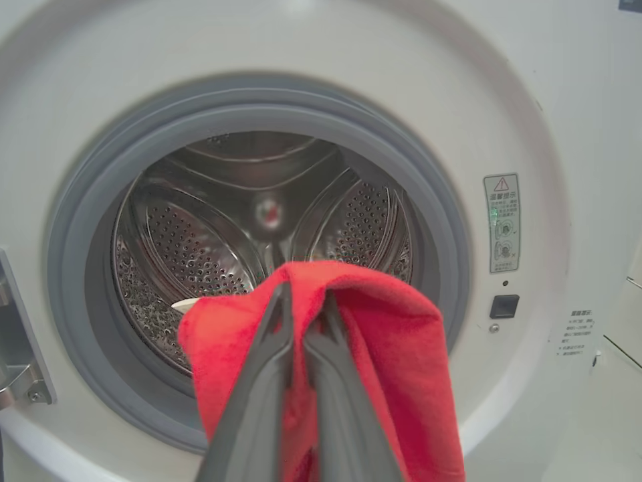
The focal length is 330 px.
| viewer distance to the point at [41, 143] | 17.9 centimetres |
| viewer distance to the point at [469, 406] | 30.7 centimetres |
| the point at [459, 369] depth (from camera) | 29.2 centimetres |
